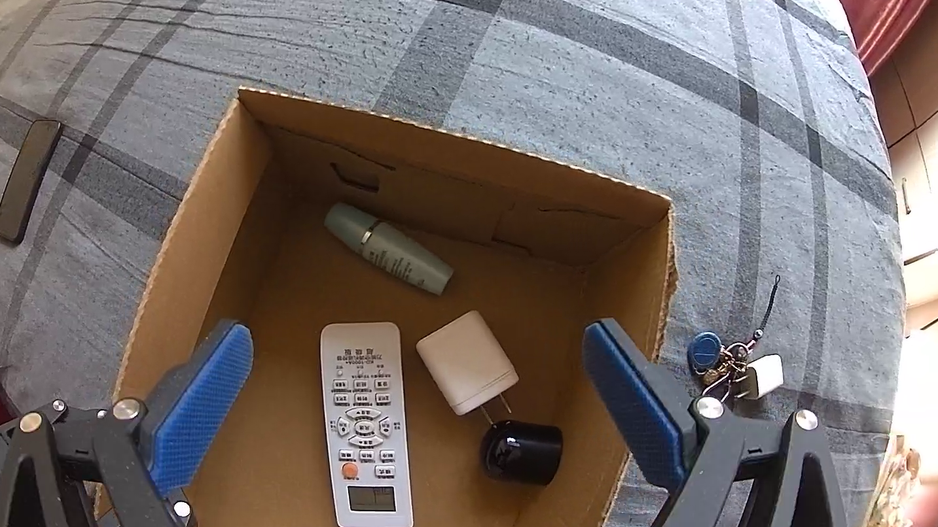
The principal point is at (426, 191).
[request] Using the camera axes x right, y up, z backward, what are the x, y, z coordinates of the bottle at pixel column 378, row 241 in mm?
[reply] (-26, -21, -245)
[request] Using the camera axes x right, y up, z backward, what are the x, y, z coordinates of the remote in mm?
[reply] (-33, -109, -210)
